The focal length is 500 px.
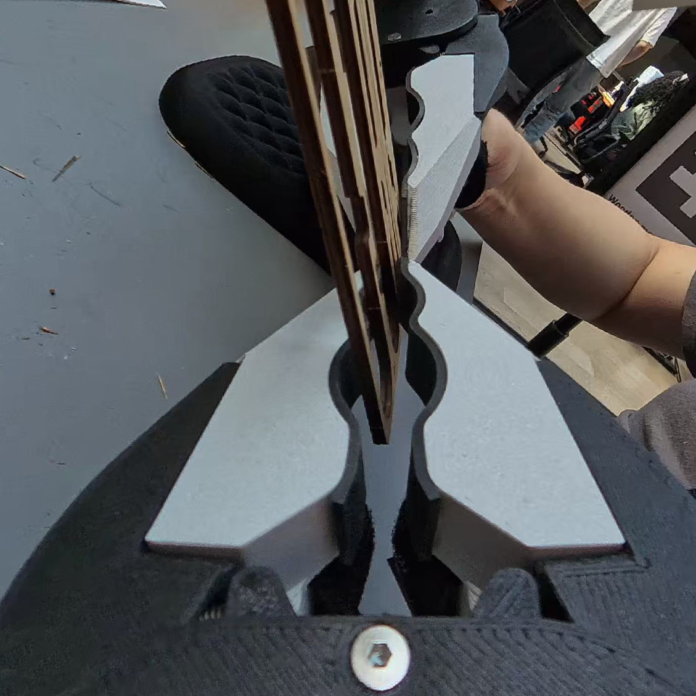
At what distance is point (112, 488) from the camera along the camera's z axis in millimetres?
78

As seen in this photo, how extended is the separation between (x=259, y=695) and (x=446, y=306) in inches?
3.10

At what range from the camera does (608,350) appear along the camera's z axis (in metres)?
2.69

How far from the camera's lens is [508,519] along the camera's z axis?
0.07 metres

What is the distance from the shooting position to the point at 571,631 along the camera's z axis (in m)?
0.05

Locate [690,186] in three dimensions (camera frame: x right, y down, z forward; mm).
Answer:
(433, -205, 573)

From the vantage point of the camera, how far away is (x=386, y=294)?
0.12 meters

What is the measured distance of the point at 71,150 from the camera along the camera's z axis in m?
0.19

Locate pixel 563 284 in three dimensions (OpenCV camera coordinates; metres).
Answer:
(0.178, -0.053, 0.390)

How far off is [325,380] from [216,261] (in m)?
0.13

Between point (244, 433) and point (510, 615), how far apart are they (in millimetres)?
47

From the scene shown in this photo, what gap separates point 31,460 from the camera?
0.429 ft

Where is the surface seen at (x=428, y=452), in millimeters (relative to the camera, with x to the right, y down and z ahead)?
(13, 16, 77)

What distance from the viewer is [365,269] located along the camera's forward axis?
0.10 meters

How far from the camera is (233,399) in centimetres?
9.0
